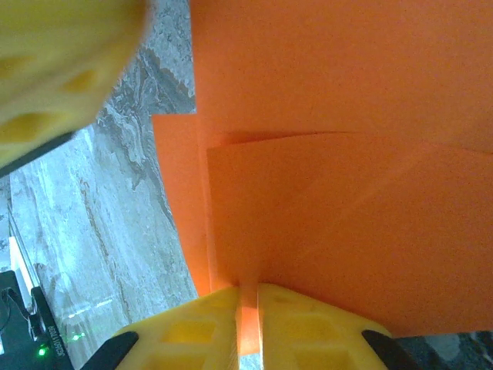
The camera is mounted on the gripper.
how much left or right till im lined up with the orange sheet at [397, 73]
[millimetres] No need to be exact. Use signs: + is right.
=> 30
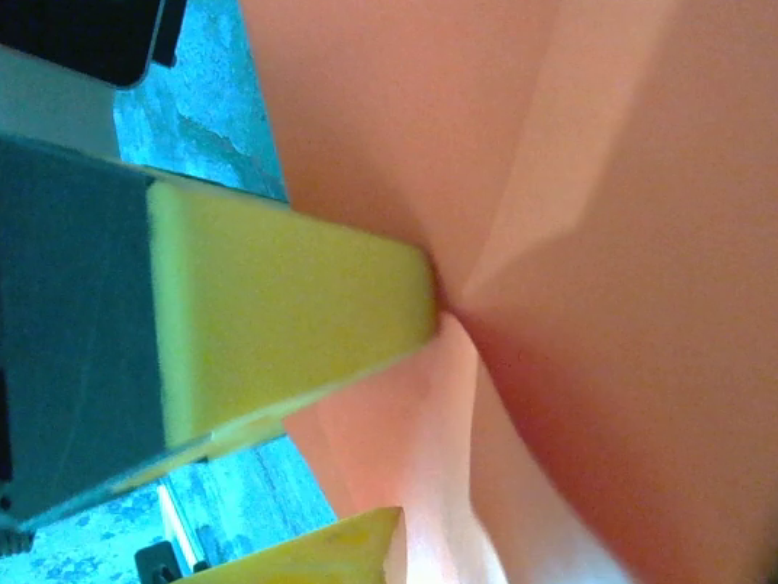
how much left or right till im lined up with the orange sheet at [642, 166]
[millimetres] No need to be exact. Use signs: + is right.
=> 23
